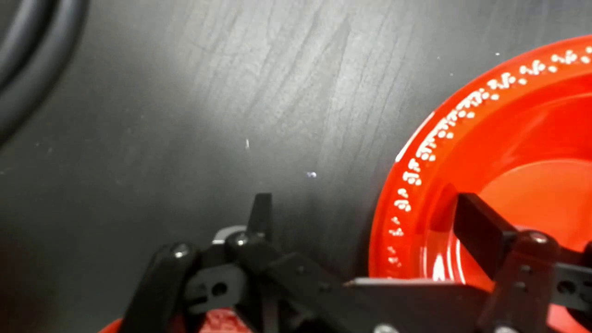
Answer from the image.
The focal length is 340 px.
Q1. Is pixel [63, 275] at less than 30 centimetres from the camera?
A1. Yes

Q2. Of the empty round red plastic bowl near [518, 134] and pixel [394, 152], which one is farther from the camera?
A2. Pixel [394, 152]

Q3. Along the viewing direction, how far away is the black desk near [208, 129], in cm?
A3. 18.4 centimetres

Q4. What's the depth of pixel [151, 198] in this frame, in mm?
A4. 185 millimetres

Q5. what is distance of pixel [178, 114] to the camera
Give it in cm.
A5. 18.6 centimetres

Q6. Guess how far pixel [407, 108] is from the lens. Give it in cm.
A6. 17.6 centimetres

